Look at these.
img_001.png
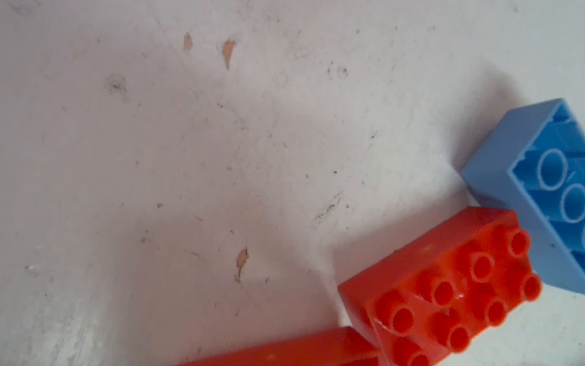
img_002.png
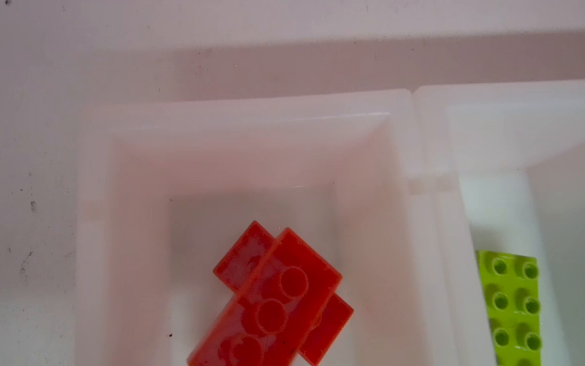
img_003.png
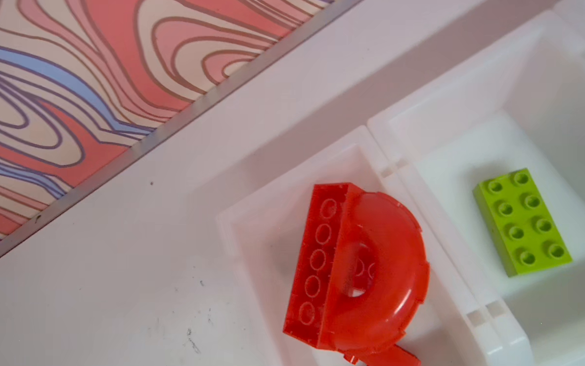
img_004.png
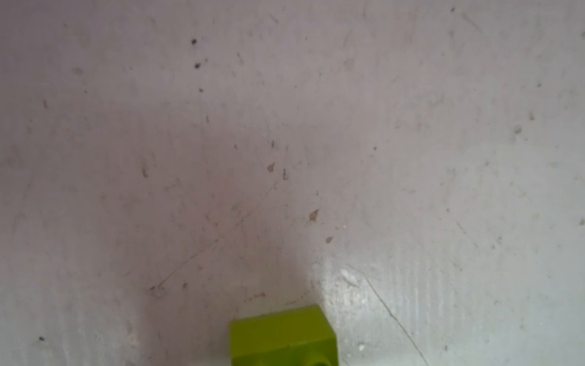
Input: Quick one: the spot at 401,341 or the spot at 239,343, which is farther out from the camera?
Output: The spot at 401,341
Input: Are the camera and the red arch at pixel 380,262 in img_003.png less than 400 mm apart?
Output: Yes
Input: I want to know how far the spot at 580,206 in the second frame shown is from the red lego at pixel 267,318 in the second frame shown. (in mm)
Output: 178 mm
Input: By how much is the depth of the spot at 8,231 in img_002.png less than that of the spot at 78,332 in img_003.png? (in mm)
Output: 156 mm
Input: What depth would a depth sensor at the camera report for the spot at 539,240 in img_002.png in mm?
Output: 205 mm
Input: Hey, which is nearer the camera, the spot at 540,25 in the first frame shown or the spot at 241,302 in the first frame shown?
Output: The spot at 241,302 in the first frame shown
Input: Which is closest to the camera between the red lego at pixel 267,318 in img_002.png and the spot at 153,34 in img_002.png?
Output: The red lego at pixel 267,318 in img_002.png
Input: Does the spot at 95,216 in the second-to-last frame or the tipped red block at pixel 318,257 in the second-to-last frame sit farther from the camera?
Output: The spot at 95,216 in the second-to-last frame
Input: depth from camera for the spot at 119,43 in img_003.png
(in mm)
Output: 319 mm
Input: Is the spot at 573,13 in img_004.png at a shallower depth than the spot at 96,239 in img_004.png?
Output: No
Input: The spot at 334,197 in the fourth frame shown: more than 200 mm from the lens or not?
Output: No
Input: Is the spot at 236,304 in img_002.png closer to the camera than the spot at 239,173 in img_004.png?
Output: No
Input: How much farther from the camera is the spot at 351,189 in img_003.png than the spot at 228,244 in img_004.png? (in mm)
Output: 108 mm
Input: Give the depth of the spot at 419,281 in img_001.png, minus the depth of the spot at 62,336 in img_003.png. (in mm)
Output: -221 mm
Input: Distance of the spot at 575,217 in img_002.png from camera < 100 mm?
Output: No
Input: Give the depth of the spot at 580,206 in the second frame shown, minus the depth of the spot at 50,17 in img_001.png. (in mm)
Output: 96 mm
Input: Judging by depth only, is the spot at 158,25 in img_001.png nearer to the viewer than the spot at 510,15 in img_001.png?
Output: Yes
